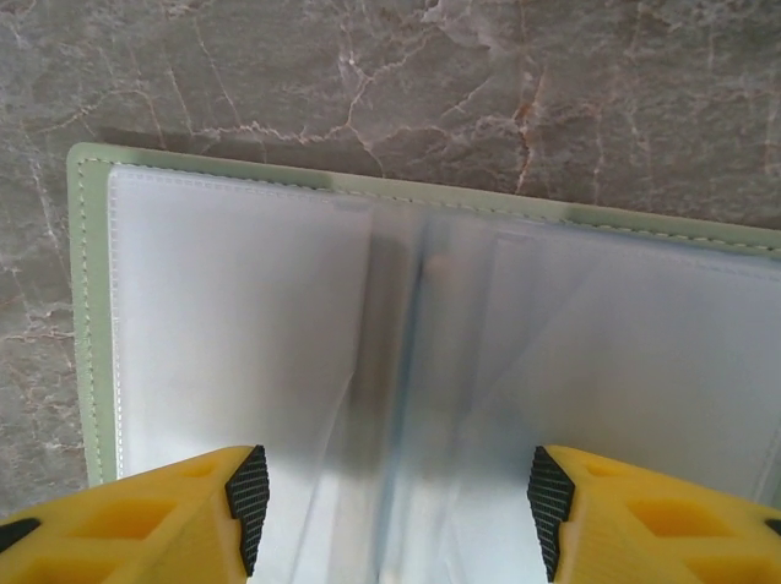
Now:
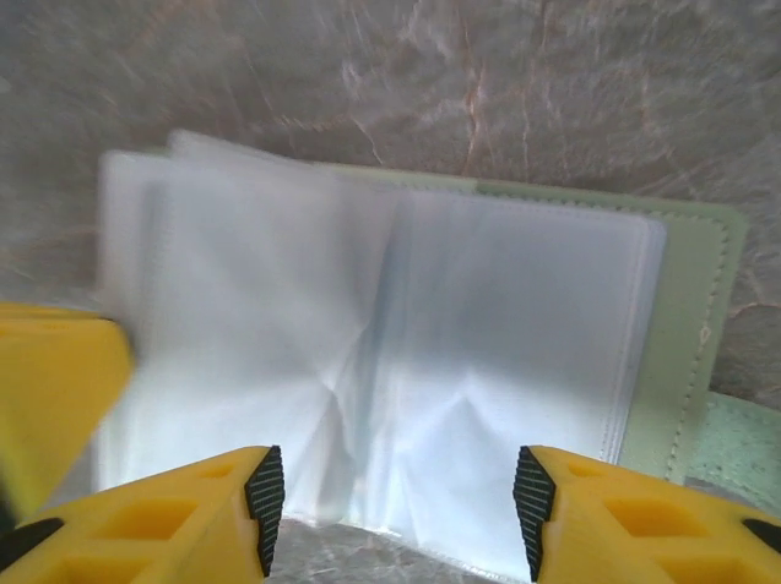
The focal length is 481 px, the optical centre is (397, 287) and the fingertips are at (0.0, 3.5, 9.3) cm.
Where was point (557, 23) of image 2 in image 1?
[655, 16]
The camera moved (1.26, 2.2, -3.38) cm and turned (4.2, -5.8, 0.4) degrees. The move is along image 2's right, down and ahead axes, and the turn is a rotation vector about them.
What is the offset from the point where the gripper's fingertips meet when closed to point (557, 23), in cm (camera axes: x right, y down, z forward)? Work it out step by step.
In image 1: (655, 16)
Lens distortion: small
With the camera's turn undone = (655, 16) rotated by (-4.2, 5.8, -0.4) degrees = (708, 44)
Shift in x = 708 - 557 = 151 px
Pixels from centre = 708 - 397 = 311 px
Depth = (focal length · move right - pixels from centre · move ahead) / shift = (481 · 1.26 - 311 · (-3.38)) / 151 = (606.06 - (-1051.18)) / 151 = 1657.24 / 151 = 11.0 cm
Right of the camera = (x - centre x) · depth / focal length = (557 - 397) · 11.0 / 481 = 3.7 cm
Down from the camera = (y - centre y) · depth / focal length = (23 - 287) · 11.0 / 481 = -6.0 cm
From the fingertips = (right, down, depth) - fingertips = (3.7, -6.0, 11.0) - (0.0, 3.5, 9.3) = (3.7, -9.5, 1.7) cm
Would the fingertips close on that exact spot? no
